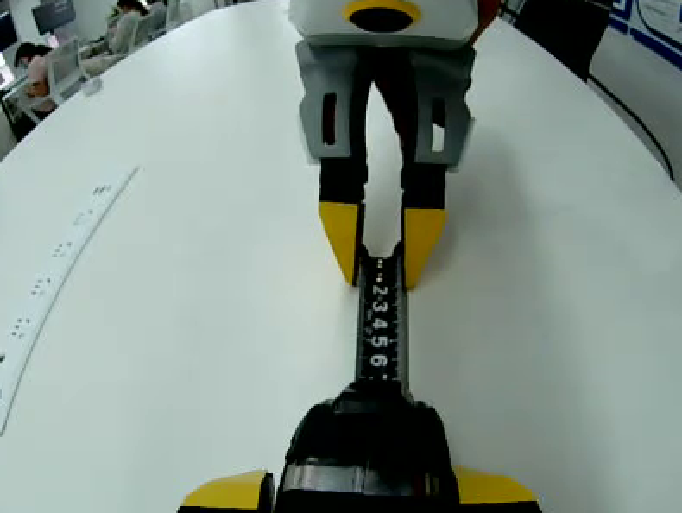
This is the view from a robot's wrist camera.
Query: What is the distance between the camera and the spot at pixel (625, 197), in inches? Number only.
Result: 9.6
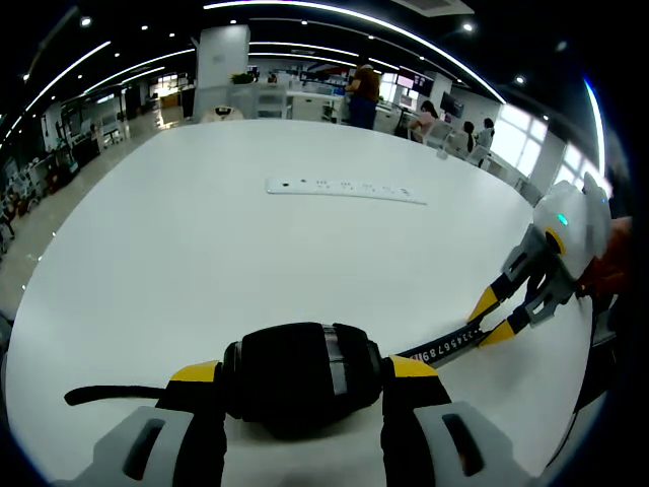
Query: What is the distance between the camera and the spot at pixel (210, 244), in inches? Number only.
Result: 8.8
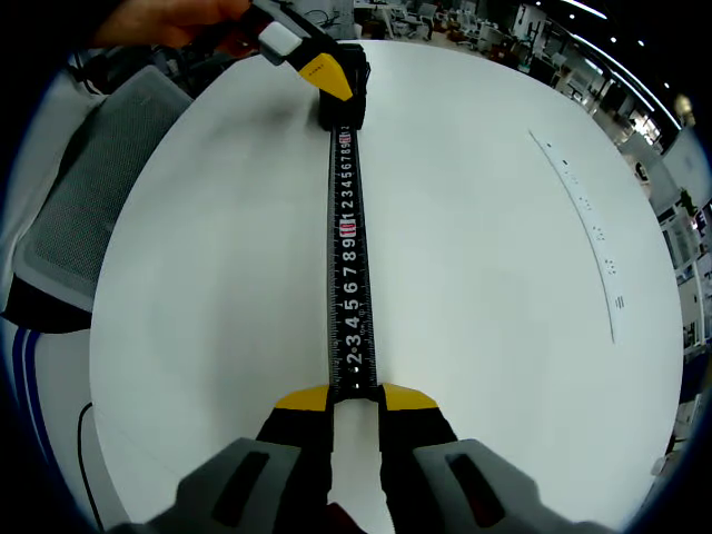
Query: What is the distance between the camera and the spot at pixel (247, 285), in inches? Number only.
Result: 5.8
